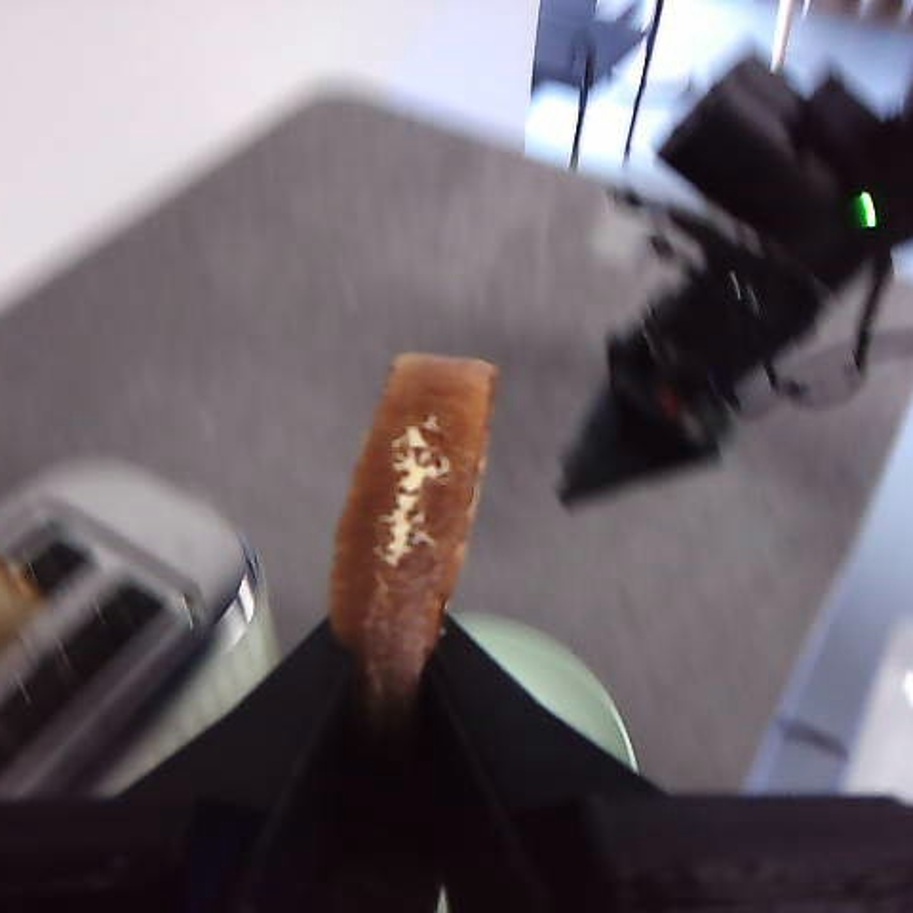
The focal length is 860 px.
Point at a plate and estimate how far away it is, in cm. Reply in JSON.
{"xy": [571, 693], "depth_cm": 57.1}
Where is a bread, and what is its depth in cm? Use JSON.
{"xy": [421, 495], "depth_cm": 10.9}
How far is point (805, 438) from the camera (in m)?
0.738
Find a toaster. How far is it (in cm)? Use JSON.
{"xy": [50, 611], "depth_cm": 43.3}
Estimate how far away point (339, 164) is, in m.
1.002
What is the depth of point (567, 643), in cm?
61.8
